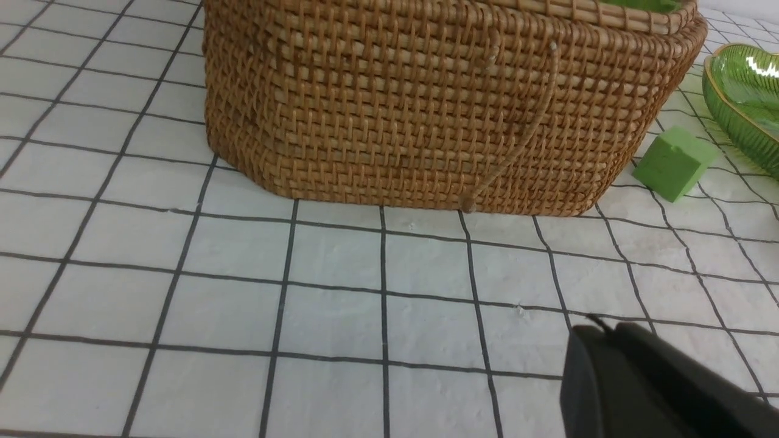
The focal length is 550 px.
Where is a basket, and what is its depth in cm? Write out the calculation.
Location: (426, 109)
Endpoints: (205, 108), (660, 108)
Size in pixels = 660 − 205 = 455 px
Real size ≈ 25.2 cm
Distance = focal length × real size / size in pixels = 550 × 25.2 / 455 = 30.5 cm
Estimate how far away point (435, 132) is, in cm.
28.8
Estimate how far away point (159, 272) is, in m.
0.256
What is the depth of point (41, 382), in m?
0.210
